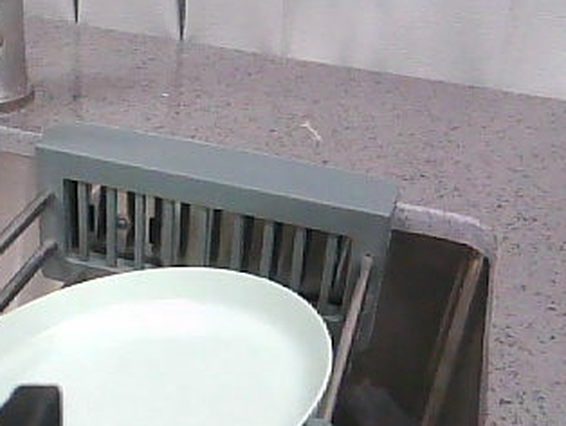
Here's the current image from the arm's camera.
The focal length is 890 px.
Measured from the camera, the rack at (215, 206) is 46.0 cm away.
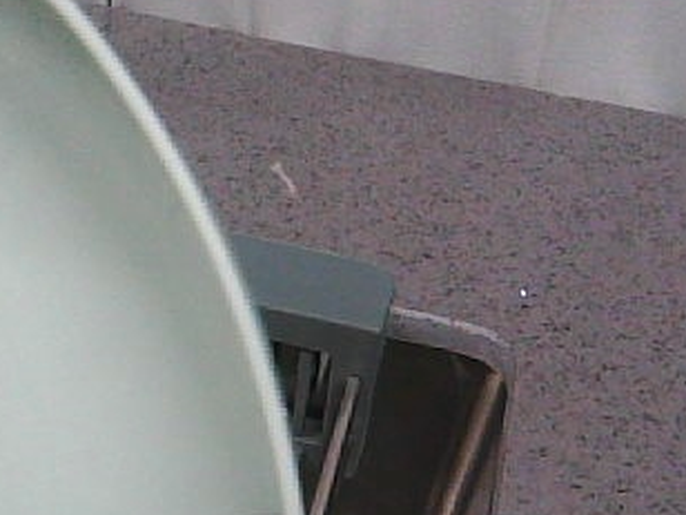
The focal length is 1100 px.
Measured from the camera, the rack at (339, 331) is 40.1 cm away.
